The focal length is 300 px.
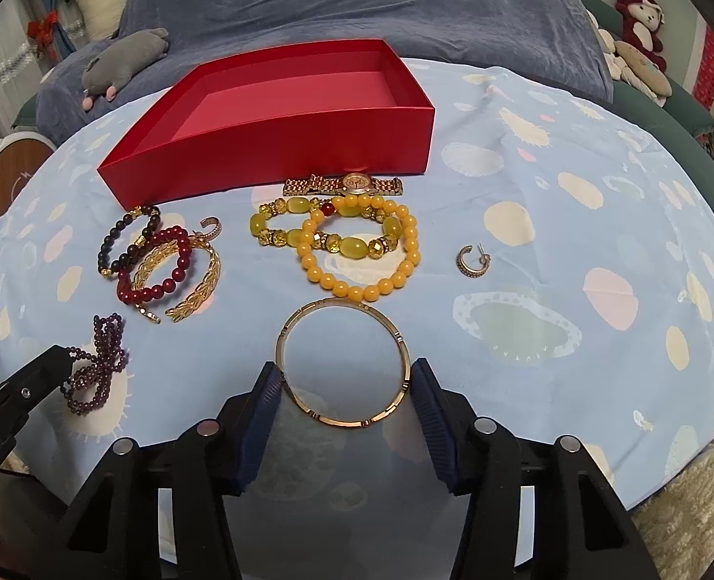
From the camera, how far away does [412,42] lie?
0.657m

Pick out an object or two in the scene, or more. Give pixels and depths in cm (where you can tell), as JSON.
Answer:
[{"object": "gold watch", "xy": [344, 185], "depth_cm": 18.1}, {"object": "red bead bracelet", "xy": [167, 258]}, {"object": "gold leaf cuff", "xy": [196, 283], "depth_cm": 15.1}, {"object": "thin gold bangle", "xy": [342, 301]}, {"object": "hoop earring", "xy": [470, 261]}, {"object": "dark bead bracelet", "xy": [118, 238]}]

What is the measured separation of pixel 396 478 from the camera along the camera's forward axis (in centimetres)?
10.1

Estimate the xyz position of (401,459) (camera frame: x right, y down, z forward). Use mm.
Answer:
(18, 66, 105)

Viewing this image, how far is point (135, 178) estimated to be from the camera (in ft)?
0.542

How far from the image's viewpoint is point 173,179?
0.175m

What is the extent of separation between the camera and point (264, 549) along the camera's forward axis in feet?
0.273

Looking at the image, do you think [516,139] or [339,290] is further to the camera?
[516,139]

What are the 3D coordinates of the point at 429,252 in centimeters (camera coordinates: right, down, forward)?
(3.8, -2.0, 15.7)

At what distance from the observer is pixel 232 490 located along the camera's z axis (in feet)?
0.201

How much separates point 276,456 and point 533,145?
1.002 ft

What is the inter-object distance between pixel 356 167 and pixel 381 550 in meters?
0.207

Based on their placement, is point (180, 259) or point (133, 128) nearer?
point (180, 259)

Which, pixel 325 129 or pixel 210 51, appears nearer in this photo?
pixel 325 129

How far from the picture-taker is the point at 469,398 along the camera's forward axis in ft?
0.382

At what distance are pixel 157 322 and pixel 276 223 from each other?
90 mm

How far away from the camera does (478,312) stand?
0.452 feet

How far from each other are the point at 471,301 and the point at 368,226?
0.227ft
